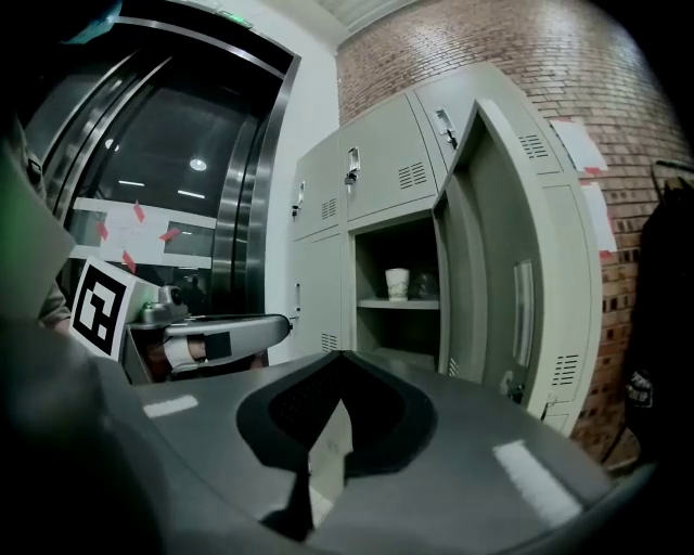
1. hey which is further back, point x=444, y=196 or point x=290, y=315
point x=290, y=315
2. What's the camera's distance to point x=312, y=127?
82.0 cm
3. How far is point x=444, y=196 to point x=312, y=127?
103.8 cm
